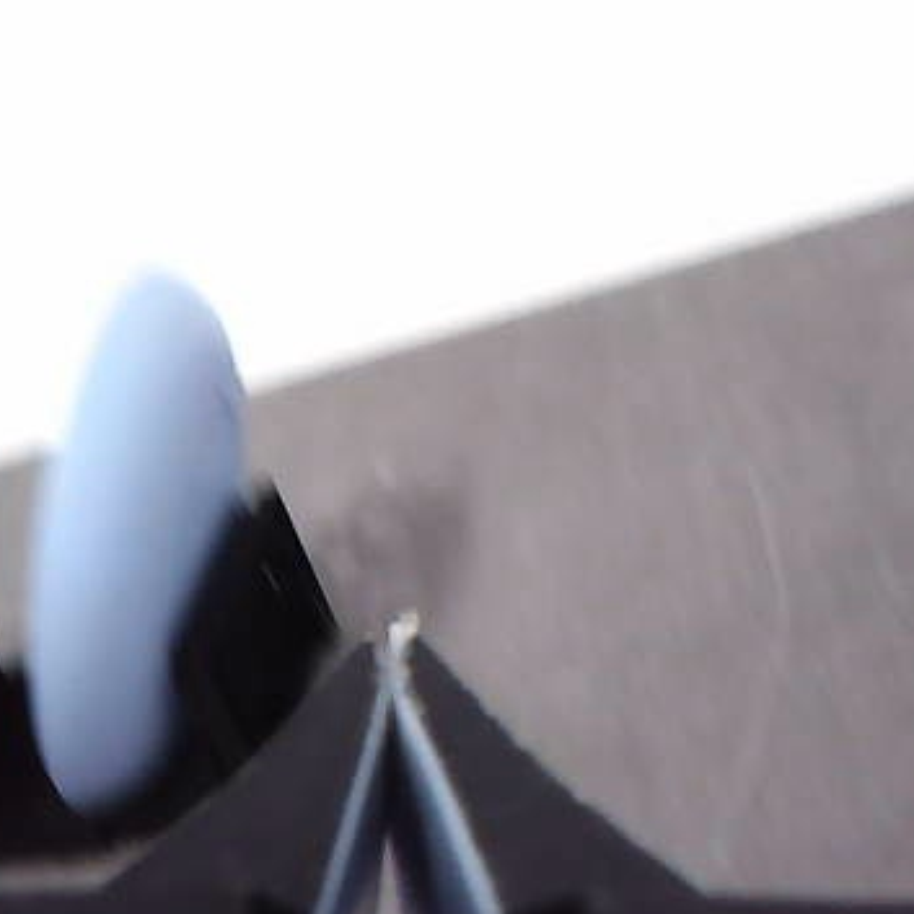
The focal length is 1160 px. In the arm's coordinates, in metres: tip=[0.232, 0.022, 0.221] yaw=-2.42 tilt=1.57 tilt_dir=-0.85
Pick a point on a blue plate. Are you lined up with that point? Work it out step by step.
Blue plate: at (135, 537)
Spot straight below the gripper: below the image
Gap right in the image: about -0.103 m
Gap up in the image: about 0.220 m
Image right, in the arm's axes = (cos(yaw), sin(yaw)) = (cos(-2.42), sin(-2.42)) = (-0.751, -0.661)
Image up, in the arm's axes = (-sin(yaw), cos(yaw)) = (0.661, -0.751)
Move = gap right * image right + gap up * image up = -0.103 * (-0.751, -0.661) + 0.220 * (0.661, -0.751) = (0.223, -0.097) m
New position = tip + move = (0.232, 0.022) + (0.223, -0.097) = (0.455, -0.075) m
Length of the move = sqrt(0.223^2 + (-0.097)^2) = 0.243 m
Lined up (within 0.02 m)? 0.243 >= 0.02, so no
